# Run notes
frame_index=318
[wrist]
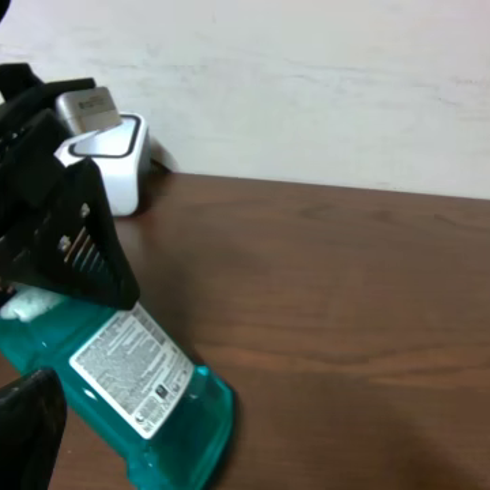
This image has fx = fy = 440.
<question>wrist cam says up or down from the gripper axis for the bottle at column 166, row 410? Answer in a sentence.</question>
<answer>It has to go down to point at the bottle at column 166, row 410.</answer>
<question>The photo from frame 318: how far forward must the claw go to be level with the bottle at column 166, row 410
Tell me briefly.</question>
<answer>9.4 centimetres more.</answer>
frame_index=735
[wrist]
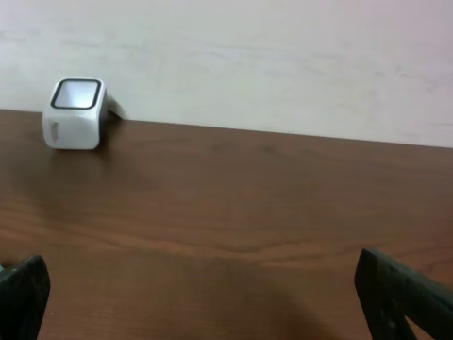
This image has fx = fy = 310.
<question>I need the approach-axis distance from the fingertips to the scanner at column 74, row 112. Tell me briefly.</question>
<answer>Looks like 38.6 centimetres.</answer>
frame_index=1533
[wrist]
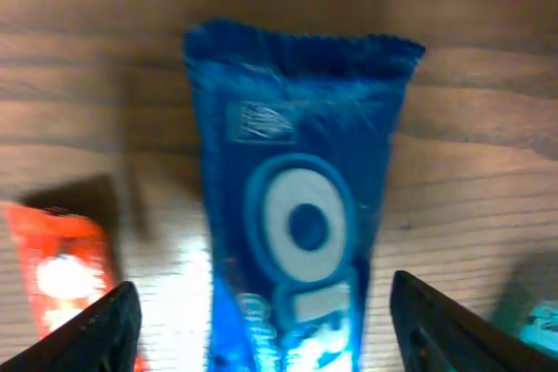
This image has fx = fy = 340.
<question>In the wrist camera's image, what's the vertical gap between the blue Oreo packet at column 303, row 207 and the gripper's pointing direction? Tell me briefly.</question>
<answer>Should be 3.2 centimetres up.</answer>
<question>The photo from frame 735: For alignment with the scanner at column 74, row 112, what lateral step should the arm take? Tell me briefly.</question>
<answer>Roughly 18.9 centimetres left for the scanner at column 74, row 112.</answer>
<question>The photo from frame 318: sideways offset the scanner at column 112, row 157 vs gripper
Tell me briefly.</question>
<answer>Probably 18.1 centimetres left.</answer>
